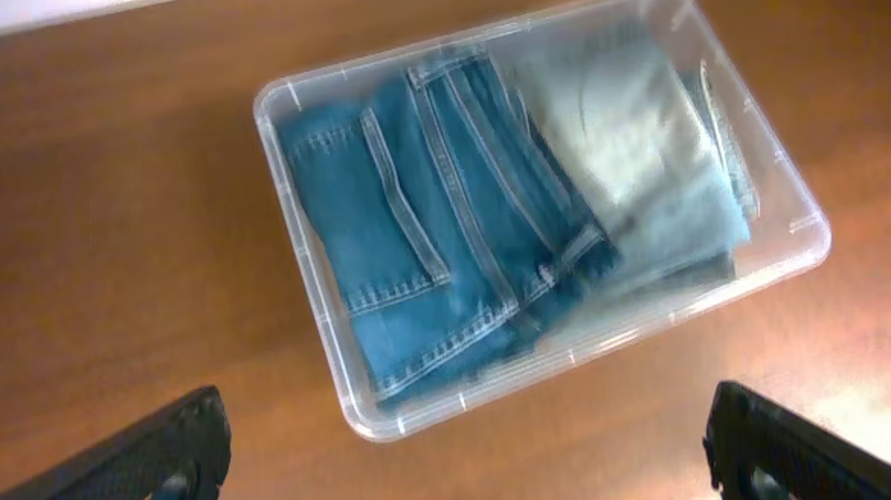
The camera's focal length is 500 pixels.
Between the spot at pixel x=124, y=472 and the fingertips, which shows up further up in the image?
the fingertips
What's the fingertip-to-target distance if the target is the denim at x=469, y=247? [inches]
about 10.7 in
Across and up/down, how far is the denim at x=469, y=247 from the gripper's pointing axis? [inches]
left: 0.1 in, then down: 3.8 in
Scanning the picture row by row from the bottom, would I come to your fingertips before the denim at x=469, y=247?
yes
